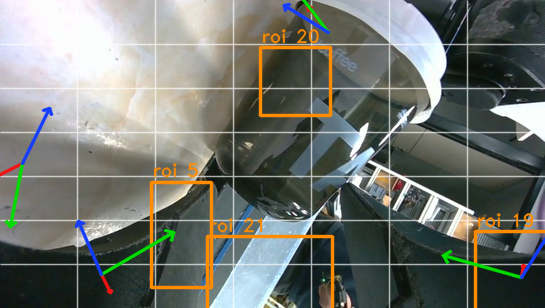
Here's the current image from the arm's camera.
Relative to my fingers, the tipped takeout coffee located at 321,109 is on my right.
